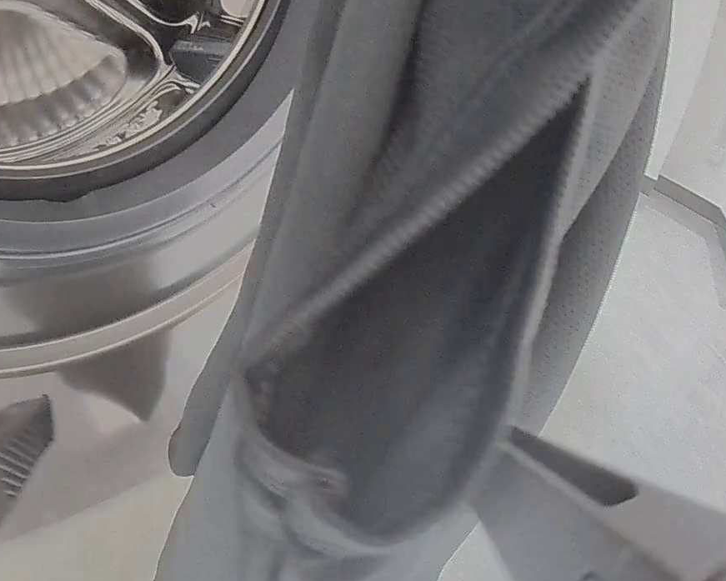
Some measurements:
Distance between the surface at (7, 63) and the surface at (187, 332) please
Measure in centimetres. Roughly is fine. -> about 32 cm
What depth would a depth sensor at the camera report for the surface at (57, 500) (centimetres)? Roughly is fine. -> about 29 cm
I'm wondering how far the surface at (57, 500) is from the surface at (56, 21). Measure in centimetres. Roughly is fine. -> about 45 cm
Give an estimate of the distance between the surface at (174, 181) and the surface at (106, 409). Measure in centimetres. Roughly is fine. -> about 17 cm
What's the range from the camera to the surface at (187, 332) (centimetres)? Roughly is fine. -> about 28 cm
